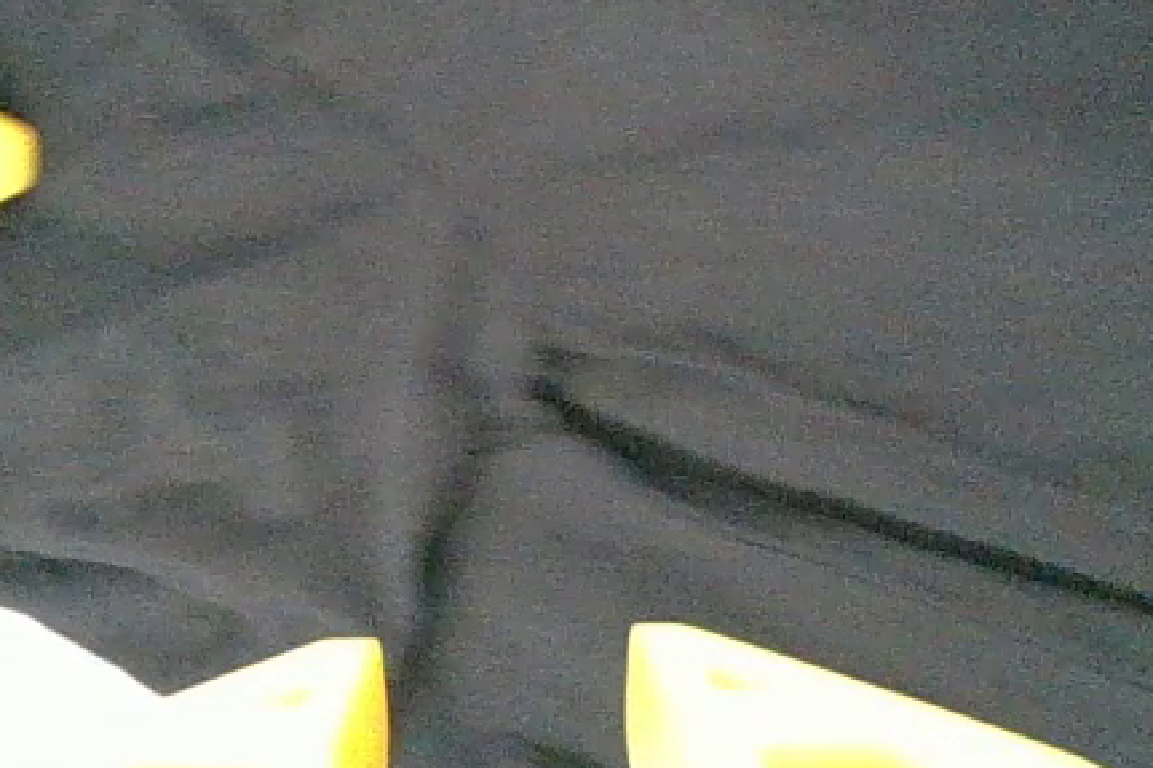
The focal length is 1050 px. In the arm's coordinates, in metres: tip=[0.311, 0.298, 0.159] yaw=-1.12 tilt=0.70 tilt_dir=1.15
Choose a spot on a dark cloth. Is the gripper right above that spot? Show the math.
Dark cloth: at (587, 215)
Going straight down, the gripper lands at: (825, 492)
Gap right in the picture ≈ -0.051 m
Gap up in the picture ≈ 0.062 m
Picture right, in the arm's axes = (cos(yaw), sin(yaw)) = (cos(-1.12), sin(-1.12)) = (0.436, -0.900)
Picture up, in the arm's axes = (-sin(yaw), cos(yaw)) = (0.900, 0.436)
Move = gap right × picture right + gap up × picture up = -0.051 × (0.436, -0.900) + 0.062 × (0.900, 0.436) = (0.034, 0.073) m
Goal = tip + move = (0.311, 0.298) + (0.034, 0.073) = (0.345, 0.371) m
Length of the move = √(0.034² + 0.073²) = 0.081 m
Lined up (within 0.02 m)? 0.081 ≥ 0.02, so no
